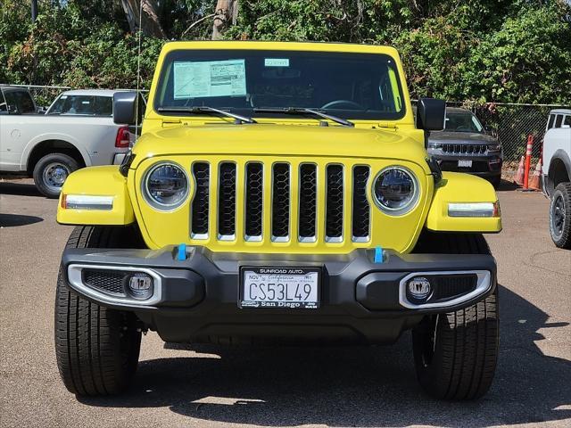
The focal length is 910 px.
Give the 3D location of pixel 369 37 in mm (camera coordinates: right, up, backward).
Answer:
(2152, 4497, -23266)

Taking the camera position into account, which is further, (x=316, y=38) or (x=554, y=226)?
(x=316, y=38)

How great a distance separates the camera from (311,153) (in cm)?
436

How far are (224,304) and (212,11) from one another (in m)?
23.2

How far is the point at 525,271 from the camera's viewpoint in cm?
905

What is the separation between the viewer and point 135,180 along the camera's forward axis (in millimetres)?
4445

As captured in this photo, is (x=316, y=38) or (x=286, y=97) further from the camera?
(x=316, y=38)

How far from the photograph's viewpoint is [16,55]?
23.4 m

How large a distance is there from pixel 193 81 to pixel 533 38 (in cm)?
1744

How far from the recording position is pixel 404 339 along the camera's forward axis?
630cm

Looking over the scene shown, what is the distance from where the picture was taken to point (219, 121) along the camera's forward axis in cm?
557

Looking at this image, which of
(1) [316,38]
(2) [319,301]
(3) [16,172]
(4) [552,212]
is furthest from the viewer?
(1) [316,38]

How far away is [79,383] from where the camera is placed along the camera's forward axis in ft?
15.4

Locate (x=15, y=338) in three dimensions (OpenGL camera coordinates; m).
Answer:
(-1.82, -0.84, -6.14)

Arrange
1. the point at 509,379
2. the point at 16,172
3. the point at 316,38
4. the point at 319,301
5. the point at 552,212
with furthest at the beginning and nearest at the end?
the point at 316,38
the point at 16,172
the point at 552,212
the point at 509,379
the point at 319,301

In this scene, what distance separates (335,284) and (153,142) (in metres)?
1.19

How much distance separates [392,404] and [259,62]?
2.36 metres

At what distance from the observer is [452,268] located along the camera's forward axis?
165 inches

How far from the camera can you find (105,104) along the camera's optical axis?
51.2 feet

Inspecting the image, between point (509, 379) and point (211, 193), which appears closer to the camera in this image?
point (211, 193)

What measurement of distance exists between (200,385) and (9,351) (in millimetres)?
1435

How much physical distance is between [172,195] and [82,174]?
0.56 meters

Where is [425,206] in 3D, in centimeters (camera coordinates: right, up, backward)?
(68, 4, -446)
